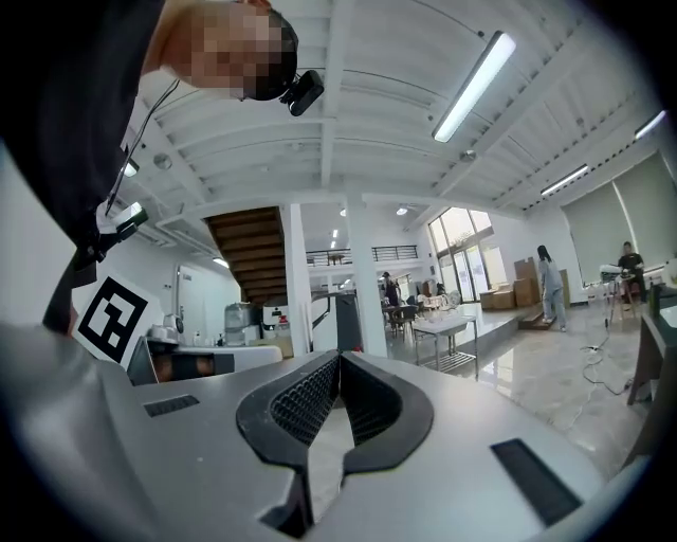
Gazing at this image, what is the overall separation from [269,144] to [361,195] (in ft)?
4.193

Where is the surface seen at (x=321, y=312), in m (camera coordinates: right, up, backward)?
(-0.242, -0.543, -2.145)

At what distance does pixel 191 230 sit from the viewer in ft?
7.418

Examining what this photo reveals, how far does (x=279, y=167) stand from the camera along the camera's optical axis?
1.692m

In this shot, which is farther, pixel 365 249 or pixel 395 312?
pixel 395 312

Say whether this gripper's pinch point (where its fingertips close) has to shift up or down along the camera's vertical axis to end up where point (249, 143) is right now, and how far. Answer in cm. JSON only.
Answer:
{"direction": "up", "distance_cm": 140.9}

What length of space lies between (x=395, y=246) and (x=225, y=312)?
207.55 inches

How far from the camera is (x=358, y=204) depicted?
6.501ft

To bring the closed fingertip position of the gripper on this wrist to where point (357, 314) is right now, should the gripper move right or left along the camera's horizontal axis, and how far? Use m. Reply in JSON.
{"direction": "right", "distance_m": 0.257}

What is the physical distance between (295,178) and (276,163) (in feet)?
1.086

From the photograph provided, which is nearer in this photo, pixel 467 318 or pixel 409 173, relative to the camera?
pixel 467 318

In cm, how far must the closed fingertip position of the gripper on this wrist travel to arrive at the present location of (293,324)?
191.4

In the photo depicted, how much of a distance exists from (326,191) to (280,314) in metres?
1.954

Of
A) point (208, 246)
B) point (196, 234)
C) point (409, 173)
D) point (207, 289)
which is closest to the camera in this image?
point (409, 173)

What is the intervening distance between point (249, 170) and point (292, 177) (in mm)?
561

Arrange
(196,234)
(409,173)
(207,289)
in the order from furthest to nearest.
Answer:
(207,289), (196,234), (409,173)

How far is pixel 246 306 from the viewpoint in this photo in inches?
98.91

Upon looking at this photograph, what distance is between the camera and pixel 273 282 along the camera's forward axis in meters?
3.244

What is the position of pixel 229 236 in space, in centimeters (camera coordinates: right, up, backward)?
(-189.1, 63.4, -240.4)

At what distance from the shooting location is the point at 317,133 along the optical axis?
133.3 centimetres

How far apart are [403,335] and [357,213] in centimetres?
276.5

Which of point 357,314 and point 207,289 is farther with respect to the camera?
point 207,289

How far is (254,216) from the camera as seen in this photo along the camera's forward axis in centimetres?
220.9

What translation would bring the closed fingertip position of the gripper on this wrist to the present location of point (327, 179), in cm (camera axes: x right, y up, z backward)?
(-13.2, 120.9, -169.0)

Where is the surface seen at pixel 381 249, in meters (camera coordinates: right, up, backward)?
(1.489, 0.838, -5.432)

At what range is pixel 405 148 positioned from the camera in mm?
1557

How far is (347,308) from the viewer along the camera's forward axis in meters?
2.137
